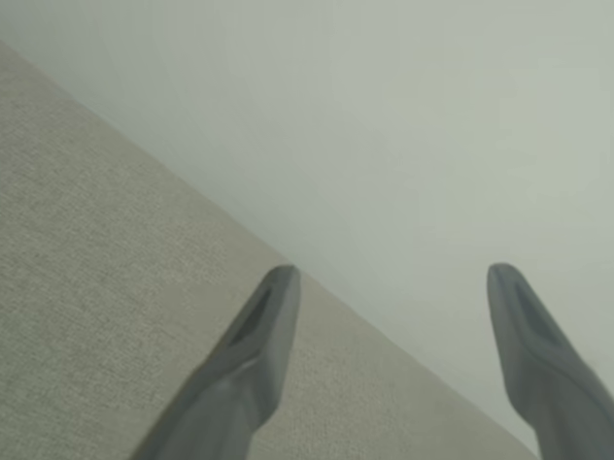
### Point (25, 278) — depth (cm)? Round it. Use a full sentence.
From the lens, point (25, 278) is about 27 cm away.

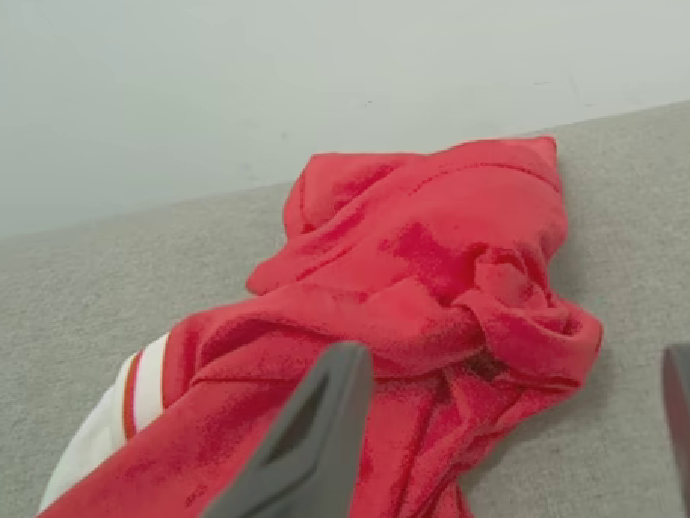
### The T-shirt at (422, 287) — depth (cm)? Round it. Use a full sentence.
From the lens, the T-shirt at (422, 287) is about 23 cm away.

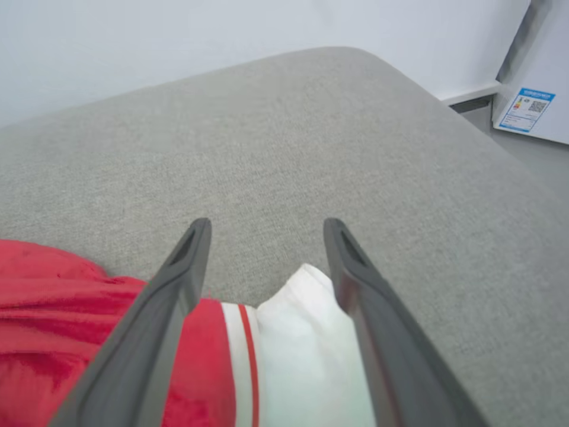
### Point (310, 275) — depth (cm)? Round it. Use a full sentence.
From the lens, point (310, 275) is about 17 cm away.

